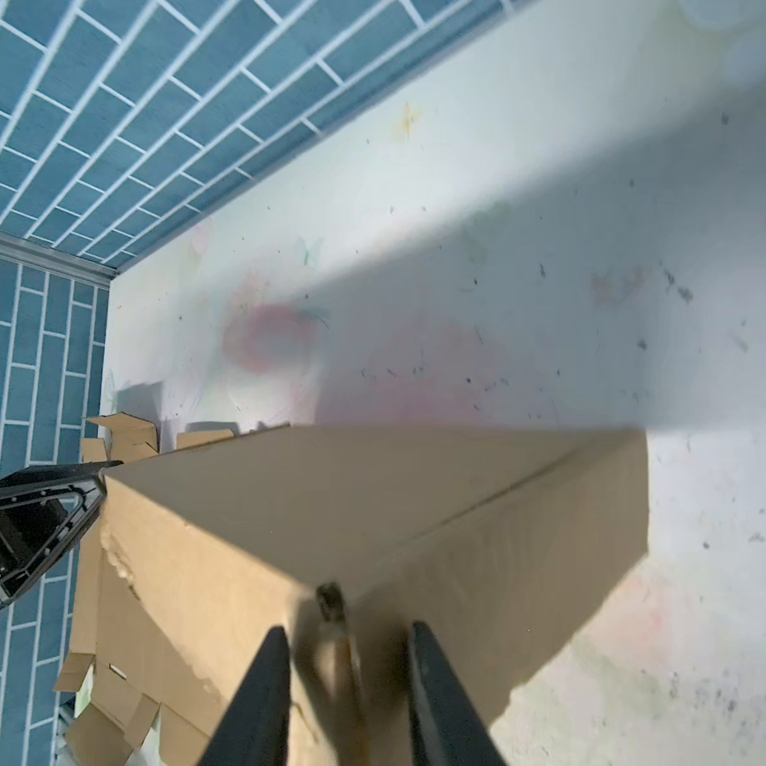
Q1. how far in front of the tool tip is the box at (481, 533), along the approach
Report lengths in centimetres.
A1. about 2.4 centimetres

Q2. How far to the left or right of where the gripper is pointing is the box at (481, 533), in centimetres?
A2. 3.8 centimetres to the right

